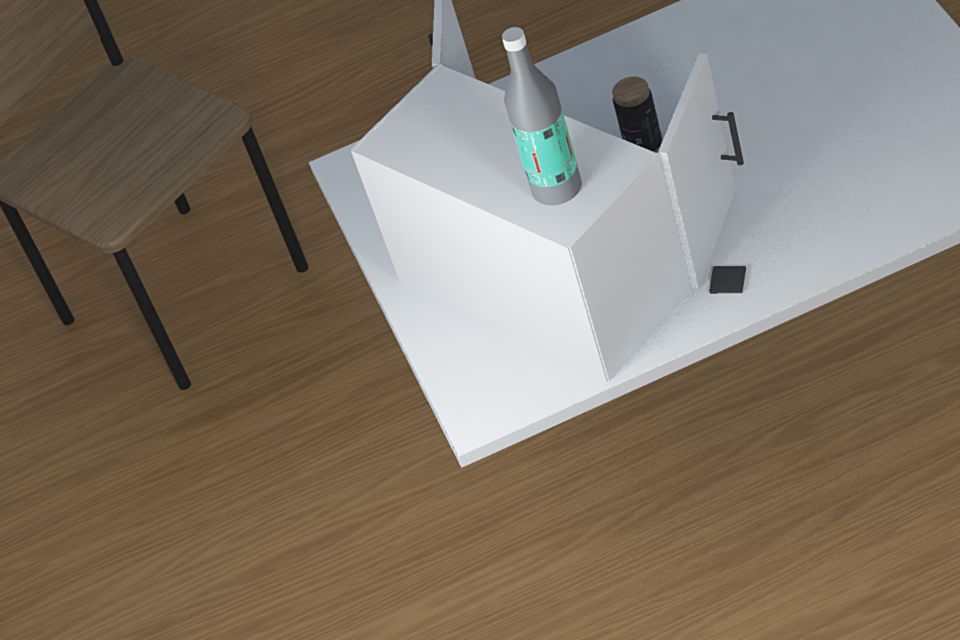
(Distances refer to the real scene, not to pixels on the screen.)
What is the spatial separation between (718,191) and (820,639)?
97.3 centimetres

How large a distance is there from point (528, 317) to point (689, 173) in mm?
329

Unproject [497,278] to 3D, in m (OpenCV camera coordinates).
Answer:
(0.027, -0.063, 3.638)

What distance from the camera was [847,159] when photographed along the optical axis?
3836 millimetres

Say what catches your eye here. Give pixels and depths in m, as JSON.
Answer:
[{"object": "jar", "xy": [636, 113], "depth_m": 3.871}, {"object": "bottle", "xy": [539, 126], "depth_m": 3.371}]

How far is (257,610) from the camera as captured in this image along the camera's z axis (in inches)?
182.27

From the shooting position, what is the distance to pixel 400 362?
497.9 cm

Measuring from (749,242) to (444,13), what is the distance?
24.21 inches

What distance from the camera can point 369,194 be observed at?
12.236ft

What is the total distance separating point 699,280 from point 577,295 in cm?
29.4

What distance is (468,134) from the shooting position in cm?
363.0

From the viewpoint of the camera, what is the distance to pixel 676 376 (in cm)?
478.3

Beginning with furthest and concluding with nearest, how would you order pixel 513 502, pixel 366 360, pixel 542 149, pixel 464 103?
pixel 366 360
pixel 513 502
pixel 464 103
pixel 542 149

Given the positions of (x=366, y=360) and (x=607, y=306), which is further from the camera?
(x=366, y=360)

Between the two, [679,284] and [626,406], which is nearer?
[679,284]

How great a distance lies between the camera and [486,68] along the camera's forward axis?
5533 mm

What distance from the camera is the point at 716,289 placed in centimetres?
370.4

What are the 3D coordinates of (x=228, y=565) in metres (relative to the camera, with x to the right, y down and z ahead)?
(-0.496, 0.485, 4.721)
